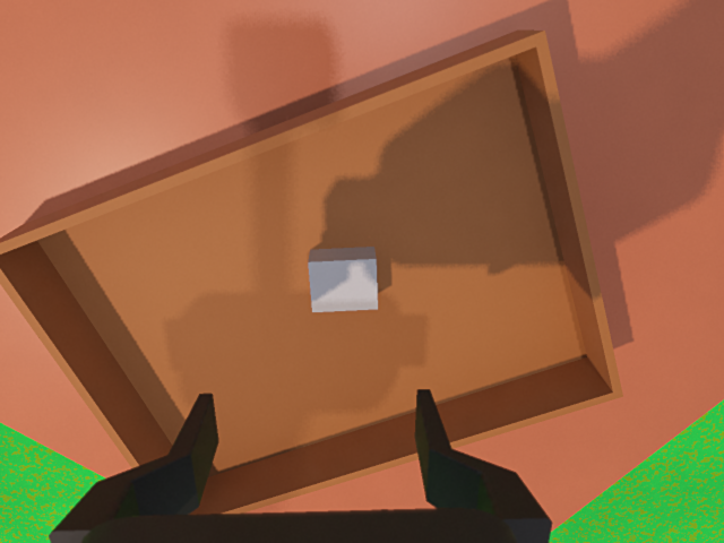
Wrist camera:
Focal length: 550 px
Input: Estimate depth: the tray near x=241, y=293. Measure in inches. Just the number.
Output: 9.3
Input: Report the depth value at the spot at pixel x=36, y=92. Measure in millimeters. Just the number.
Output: 203
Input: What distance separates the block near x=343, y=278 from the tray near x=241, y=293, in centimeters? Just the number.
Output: 4.8
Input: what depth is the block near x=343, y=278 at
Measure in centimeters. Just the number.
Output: 21.9
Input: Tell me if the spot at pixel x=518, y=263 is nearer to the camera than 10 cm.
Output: No
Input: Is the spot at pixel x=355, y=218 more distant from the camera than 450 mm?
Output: No
